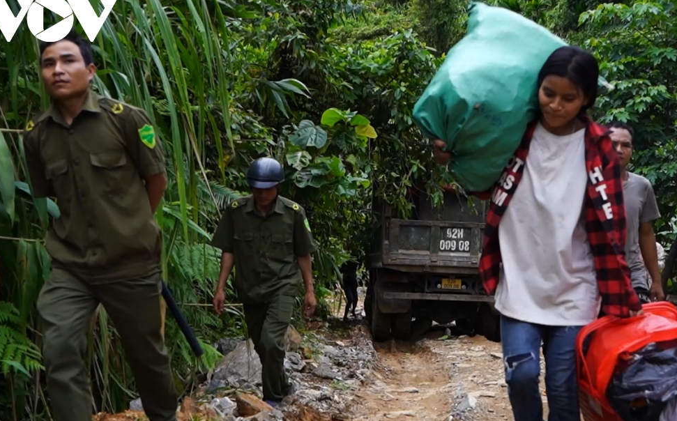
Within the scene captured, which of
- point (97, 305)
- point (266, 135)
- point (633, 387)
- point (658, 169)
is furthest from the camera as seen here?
point (658, 169)

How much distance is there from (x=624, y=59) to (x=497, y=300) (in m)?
8.61

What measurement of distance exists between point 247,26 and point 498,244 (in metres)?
6.32

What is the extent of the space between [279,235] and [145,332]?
2359mm

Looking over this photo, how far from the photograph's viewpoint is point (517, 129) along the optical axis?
3.67m

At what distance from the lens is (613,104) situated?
11537 millimetres

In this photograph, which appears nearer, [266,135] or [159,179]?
[159,179]

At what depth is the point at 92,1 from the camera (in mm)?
4188

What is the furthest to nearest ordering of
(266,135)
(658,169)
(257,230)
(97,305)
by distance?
(658,169) → (266,135) → (257,230) → (97,305)

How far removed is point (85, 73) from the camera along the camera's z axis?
3758mm

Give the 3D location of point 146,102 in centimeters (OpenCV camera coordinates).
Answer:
(-88, -50, 448)

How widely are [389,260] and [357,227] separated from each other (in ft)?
2.59

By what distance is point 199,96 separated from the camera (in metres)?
4.64

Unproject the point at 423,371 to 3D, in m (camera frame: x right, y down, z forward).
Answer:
(0.97, 1.83, 10.93)

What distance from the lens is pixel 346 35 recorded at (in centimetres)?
1870

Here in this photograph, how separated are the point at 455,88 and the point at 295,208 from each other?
2.81m

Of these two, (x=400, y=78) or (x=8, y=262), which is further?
(x=400, y=78)

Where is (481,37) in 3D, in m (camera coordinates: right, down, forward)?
(0.56, -0.68, 3.79)

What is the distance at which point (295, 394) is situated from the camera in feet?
24.0

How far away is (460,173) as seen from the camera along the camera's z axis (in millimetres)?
3825

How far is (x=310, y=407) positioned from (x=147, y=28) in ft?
11.4

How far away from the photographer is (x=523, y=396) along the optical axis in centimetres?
368

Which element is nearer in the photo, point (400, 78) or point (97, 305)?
point (97, 305)
